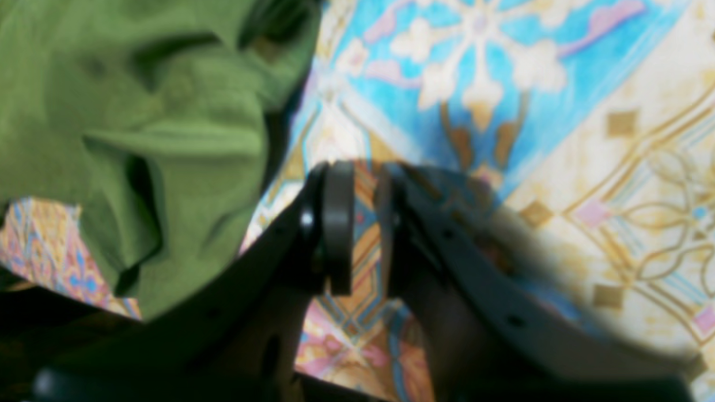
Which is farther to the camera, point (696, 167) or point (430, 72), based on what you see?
point (430, 72)

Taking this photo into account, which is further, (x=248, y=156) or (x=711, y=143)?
(x=248, y=156)

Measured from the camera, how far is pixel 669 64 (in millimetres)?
80

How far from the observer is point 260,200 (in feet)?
0.478

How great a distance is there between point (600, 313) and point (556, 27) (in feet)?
0.289

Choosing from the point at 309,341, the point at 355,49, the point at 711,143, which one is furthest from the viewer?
the point at 309,341

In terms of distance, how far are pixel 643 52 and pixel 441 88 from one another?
0.054 m

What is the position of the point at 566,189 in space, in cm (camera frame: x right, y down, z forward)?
(6.4, -0.3, 9.7)

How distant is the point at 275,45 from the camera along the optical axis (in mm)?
124

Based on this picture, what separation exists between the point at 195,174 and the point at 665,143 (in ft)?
0.562

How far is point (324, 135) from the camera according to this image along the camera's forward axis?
0.444 feet

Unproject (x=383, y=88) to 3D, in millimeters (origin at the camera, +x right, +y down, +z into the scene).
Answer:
(10, -42, 119)

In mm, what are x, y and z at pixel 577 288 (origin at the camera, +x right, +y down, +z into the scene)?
(71, 28, 100)

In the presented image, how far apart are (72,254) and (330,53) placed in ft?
1.045

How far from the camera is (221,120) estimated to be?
0.134 metres

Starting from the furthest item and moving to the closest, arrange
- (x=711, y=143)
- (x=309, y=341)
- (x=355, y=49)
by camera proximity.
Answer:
(x=309, y=341) → (x=355, y=49) → (x=711, y=143)

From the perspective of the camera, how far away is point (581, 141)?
9.3cm

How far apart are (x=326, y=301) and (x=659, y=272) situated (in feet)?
0.410

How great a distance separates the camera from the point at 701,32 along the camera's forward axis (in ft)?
0.250

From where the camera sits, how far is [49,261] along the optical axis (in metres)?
0.326

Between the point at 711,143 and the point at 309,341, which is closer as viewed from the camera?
the point at 711,143

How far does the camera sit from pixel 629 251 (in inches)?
3.62
